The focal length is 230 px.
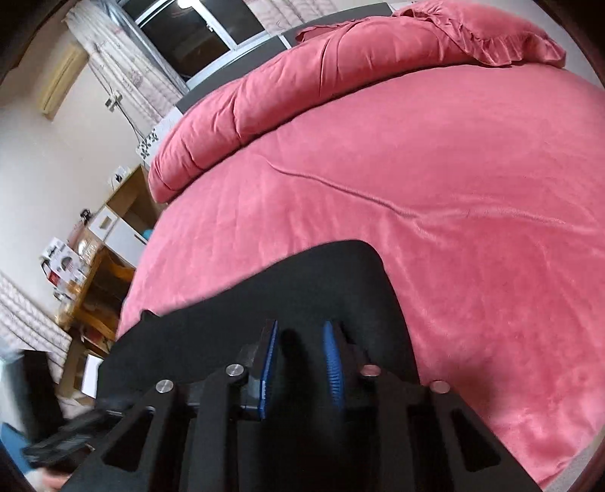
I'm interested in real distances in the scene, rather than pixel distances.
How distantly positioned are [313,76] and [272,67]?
130 mm

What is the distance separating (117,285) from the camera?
1233 mm

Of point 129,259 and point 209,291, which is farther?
point 129,259

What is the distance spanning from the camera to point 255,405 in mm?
64

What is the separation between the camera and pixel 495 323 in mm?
103

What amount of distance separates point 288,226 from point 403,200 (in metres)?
0.124

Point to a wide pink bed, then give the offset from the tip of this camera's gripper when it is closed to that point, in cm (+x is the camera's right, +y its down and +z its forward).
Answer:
(434, 181), offset (12.4, -11.3, 5.2)

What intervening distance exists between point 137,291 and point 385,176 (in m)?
0.546

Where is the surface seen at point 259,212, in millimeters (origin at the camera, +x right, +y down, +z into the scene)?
(-55, -70, 304)

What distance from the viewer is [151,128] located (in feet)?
4.634

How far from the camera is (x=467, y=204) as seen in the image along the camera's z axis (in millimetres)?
151

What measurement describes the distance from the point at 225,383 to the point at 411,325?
120 millimetres

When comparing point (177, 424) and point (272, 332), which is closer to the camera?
point (177, 424)

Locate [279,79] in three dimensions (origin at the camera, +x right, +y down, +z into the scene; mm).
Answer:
(-53, -462, 446)

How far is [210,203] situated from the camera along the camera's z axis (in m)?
0.439

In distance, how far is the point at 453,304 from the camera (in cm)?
12.6

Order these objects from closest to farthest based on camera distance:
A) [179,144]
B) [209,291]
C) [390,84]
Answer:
[209,291]
[390,84]
[179,144]

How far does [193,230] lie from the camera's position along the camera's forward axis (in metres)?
0.406
